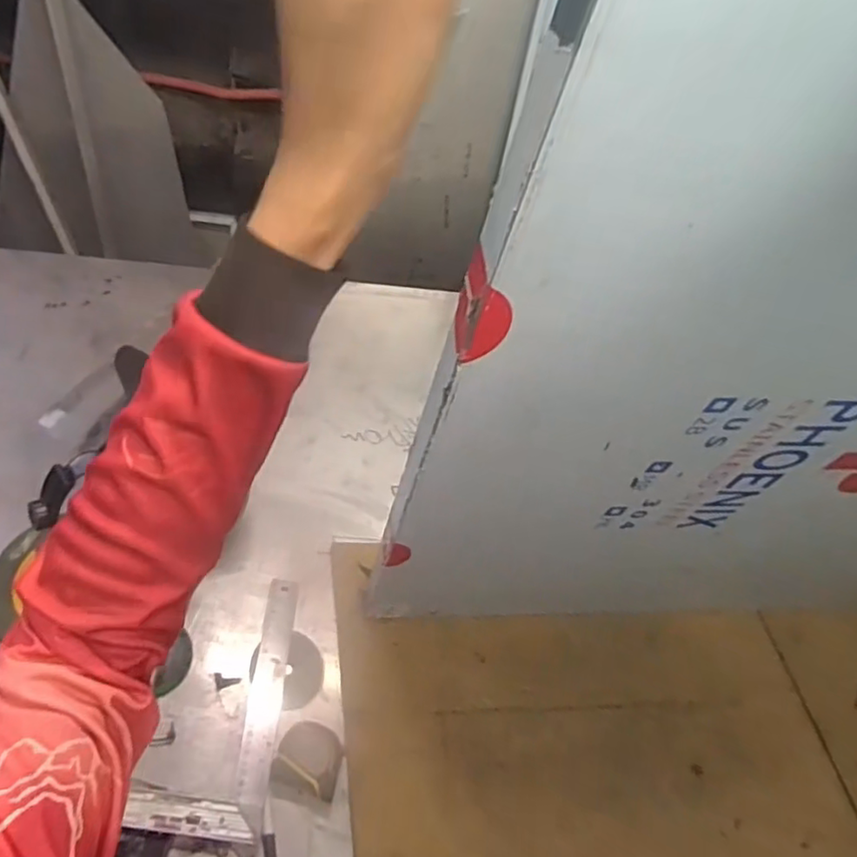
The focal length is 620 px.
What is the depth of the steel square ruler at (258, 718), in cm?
75.3
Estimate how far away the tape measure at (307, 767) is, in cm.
70.2
